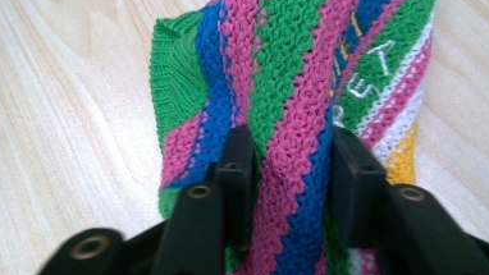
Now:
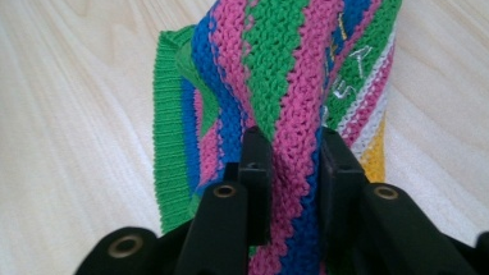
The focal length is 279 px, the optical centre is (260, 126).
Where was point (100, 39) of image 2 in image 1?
[76, 27]
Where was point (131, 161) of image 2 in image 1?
[107, 170]
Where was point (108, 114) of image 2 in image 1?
[82, 114]
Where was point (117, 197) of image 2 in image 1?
[89, 212]
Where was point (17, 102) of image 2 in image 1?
out of view
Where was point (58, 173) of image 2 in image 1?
[21, 182]
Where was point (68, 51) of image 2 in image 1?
[38, 41]
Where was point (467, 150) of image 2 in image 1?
out of view
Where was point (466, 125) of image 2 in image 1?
out of view
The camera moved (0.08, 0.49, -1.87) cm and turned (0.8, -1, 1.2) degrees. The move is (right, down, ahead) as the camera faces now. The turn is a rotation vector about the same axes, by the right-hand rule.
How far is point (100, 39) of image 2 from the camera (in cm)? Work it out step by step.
In image 1: (76, 27)
Lens distortion: small
Corrected for the turn = (76, 27) rotated by (-0.8, 1, -1.2) degrees = (82, 36)
Parallax in x = 82 - 100 = -18 px
Pixels from centre = 82 - 260 = -178 px
Depth = (focal length × move right - pixels from centre × move ahead) / parallax = (279 × 0.08 - (-178) × (-1.87)) / (-18) = (22.32 - 332.86) / (-18) = -310.54 / (-18) = 17.3 cm
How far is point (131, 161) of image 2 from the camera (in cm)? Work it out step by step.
In image 1: (107, 170)
Lens distortion: small
Corrected for the turn = (107, 170) rotated by (-0.8, 1, -1.2) degrees = (114, 177)
Parallax in x = 114 - 131 = -17 px
Pixels from centre = 114 - 260 = -146 px
Depth = (focal length × move right - pixels from centre × move ahead) / parallax = (279 × 0.08 - (-146) × (-1.87)) / (-17) = (22.32 - 273.02) / (-17) = -250.7 / (-17) = 14.7 cm
